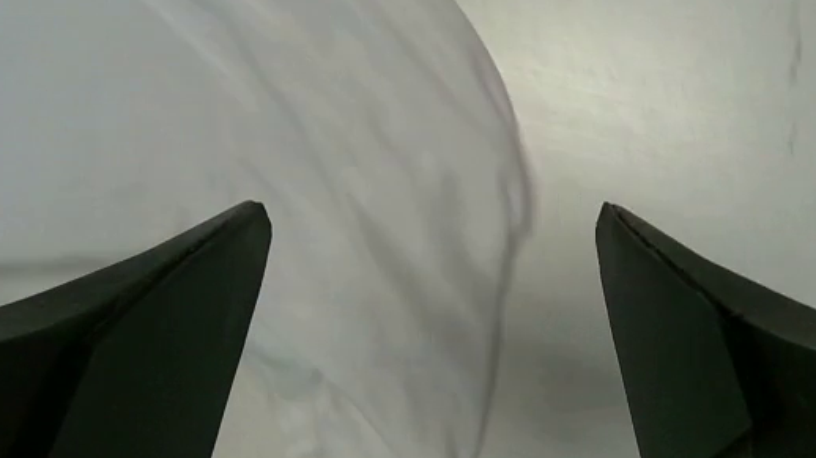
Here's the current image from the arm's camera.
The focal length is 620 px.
**Question:** Which way to the cloth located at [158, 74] from the tool tip, left or right?
Options: left | right
**Answer:** left

**Question:** What depth would a depth sensor at the camera report for the cloth?
Options: 77 mm | 360 mm | 167 mm
**Answer:** 360 mm

